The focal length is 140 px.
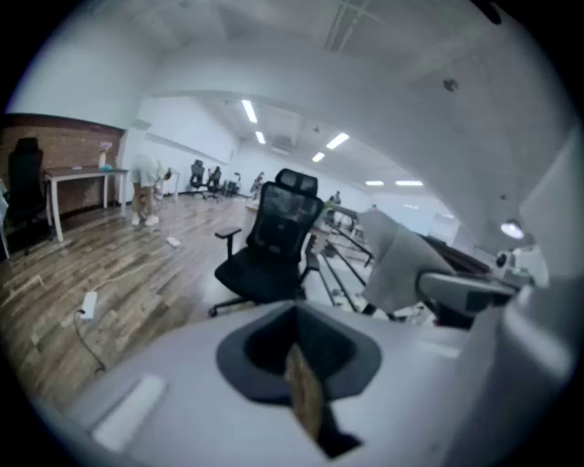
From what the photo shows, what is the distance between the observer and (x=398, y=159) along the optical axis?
5.917ft

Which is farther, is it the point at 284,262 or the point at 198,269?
the point at 198,269

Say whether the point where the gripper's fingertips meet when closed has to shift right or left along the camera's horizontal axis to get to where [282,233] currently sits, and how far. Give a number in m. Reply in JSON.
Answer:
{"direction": "left", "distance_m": 0.094}

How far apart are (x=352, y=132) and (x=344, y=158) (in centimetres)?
386.6

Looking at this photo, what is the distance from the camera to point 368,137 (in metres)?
1.652

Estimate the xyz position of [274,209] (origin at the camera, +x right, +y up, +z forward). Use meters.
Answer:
(-0.151, 0.197, 1.062)

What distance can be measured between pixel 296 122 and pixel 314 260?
5003 millimetres

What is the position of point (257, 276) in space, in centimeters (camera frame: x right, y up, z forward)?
(-21.6, -25.9, 79.7)

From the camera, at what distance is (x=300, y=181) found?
1055 mm

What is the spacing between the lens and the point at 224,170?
5.259m

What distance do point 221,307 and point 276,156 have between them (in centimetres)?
606.8

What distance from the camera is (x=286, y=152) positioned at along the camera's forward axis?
5437mm

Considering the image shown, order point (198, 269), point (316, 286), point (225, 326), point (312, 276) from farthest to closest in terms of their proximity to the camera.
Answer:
point (312, 276)
point (316, 286)
point (198, 269)
point (225, 326)

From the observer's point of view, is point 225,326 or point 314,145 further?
point 314,145

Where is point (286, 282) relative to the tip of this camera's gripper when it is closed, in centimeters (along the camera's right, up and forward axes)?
(-4.9, -25.5, 73.9)

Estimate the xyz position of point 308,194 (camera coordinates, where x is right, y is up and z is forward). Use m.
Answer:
(0.122, 0.313, 1.055)

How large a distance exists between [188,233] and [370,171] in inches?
259.58

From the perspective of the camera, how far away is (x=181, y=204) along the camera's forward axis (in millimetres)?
2720

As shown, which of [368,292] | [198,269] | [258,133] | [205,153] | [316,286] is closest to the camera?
[368,292]

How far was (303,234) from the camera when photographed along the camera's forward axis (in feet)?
3.490

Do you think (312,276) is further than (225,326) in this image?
Yes

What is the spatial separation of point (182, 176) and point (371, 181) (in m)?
7.164

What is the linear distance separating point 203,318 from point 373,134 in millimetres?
2812

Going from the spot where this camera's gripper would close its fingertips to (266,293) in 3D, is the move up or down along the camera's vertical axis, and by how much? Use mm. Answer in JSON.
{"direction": "down", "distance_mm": 268}

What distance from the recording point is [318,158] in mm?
5406

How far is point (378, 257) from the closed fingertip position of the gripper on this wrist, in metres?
0.099

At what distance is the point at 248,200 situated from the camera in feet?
18.874
